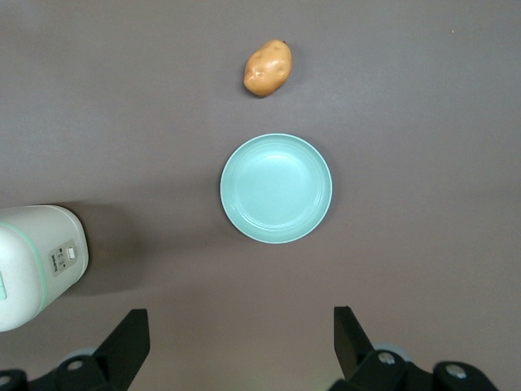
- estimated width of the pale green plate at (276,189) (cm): 20
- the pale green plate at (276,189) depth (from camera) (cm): 57
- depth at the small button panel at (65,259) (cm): 52
